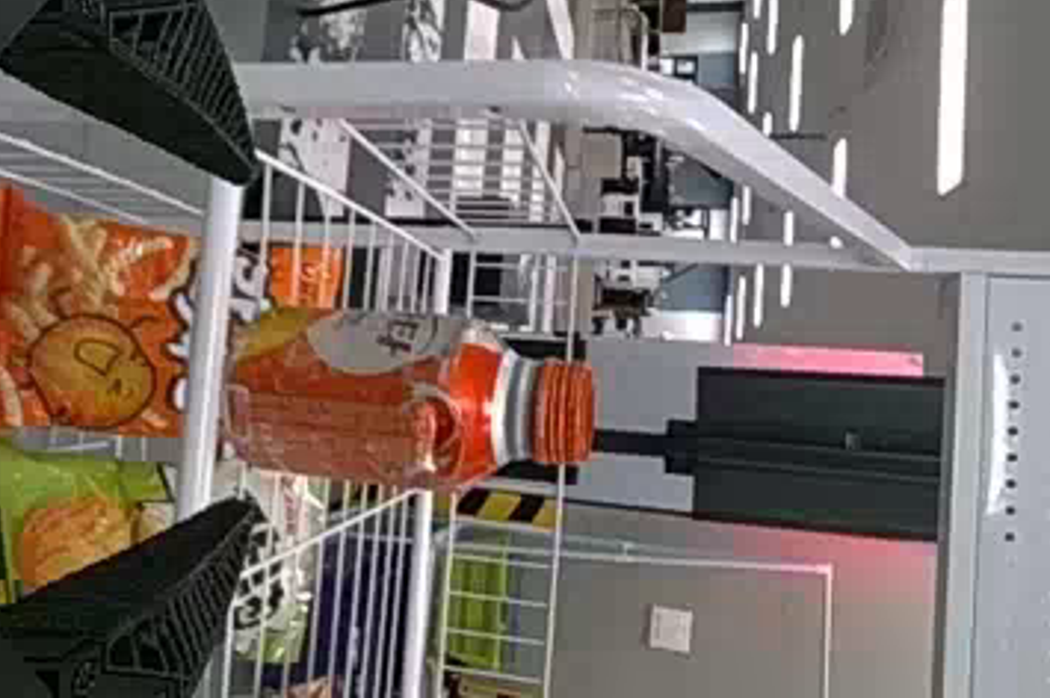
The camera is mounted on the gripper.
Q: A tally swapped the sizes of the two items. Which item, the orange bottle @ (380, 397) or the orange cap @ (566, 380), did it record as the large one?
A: the orange cap
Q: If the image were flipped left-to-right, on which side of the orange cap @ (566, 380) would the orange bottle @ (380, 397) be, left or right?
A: right
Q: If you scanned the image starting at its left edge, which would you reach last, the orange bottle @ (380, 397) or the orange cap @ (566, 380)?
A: the orange cap
